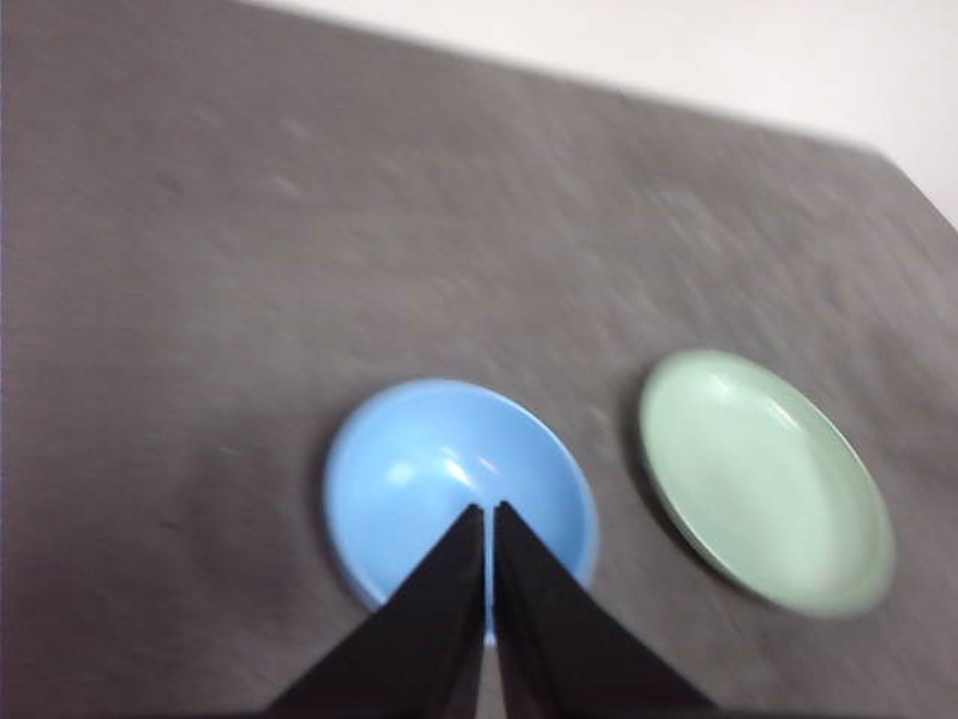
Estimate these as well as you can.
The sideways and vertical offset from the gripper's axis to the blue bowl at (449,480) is 0.024 metres to the left and 0.125 metres down.
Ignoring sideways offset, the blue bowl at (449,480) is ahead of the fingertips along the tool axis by 0.228 metres.
